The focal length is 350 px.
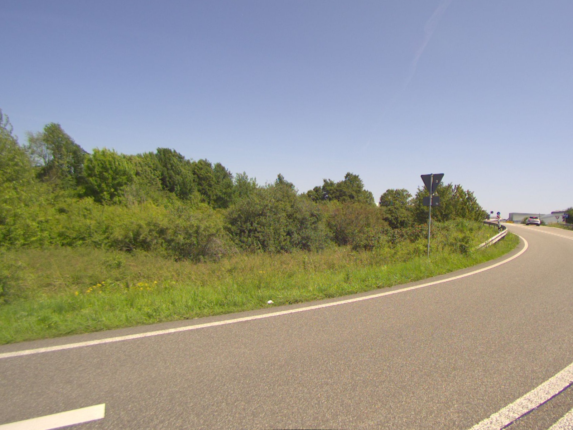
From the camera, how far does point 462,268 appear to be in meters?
10.5

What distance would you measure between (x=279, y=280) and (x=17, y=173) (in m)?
24.0

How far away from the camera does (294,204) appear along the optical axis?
2325 cm

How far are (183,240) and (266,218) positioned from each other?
558cm

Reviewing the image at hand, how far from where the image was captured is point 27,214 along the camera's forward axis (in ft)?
64.2

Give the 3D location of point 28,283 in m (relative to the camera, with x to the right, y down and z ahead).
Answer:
(-4.94, 1.27, 7.07)

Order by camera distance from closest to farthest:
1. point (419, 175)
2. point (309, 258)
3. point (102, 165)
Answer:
point (309, 258) → point (419, 175) → point (102, 165)

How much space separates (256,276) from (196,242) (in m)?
10.3

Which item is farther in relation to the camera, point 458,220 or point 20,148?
point 458,220

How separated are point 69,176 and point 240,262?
64.8 m

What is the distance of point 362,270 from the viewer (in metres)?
9.62

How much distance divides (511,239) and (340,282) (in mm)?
15331

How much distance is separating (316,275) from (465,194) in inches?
1325

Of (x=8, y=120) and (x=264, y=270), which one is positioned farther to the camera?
(x=8, y=120)

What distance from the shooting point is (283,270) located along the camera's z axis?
9829 mm

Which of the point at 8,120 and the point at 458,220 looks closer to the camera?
the point at 8,120

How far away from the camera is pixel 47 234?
65.2 feet

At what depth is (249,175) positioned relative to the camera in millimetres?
79829

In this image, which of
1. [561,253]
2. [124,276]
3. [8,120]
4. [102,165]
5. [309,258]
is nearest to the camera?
[124,276]

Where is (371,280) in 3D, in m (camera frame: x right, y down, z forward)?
(2.01, 1.47, 8.21)

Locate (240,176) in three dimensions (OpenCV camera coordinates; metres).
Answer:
(-10.08, -8.34, 79.20)

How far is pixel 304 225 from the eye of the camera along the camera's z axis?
22.2m

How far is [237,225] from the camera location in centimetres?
2114
